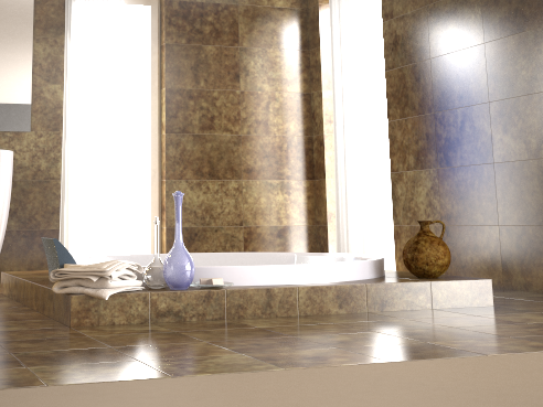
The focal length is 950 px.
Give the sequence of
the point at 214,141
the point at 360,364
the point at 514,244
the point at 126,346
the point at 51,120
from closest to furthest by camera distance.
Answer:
the point at 360,364, the point at 126,346, the point at 514,244, the point at 51,120, the point at 214,141

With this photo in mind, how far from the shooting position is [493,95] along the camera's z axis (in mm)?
5719

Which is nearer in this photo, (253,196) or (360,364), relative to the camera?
(360,364)

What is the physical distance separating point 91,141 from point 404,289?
3372 mm

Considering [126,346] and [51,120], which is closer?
[126,346]

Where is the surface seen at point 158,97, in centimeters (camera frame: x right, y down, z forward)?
(-90, -83, 755)

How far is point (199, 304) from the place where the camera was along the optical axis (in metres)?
4.14

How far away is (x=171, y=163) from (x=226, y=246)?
2.54 ft

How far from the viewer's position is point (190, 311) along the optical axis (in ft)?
13.5

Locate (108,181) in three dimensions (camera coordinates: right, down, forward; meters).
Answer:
(-1.22, -0.16, 7.22)

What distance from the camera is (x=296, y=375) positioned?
2732 millimetres

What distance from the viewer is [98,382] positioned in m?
2.62

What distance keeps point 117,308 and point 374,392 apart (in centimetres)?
176

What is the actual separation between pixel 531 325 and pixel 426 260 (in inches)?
35.2

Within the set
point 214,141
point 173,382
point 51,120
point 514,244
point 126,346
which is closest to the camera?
point 173,382

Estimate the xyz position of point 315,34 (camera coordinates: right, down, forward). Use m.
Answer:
(0.37, -1.39, 7.85)

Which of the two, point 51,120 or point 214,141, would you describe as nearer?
point 51,120

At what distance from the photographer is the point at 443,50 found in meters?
6.17

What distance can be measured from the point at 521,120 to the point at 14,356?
3.40 m

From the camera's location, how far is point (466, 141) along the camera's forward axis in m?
6.00

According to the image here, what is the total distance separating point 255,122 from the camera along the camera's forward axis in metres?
7.74

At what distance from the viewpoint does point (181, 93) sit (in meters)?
7.50

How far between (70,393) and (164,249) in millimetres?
4990
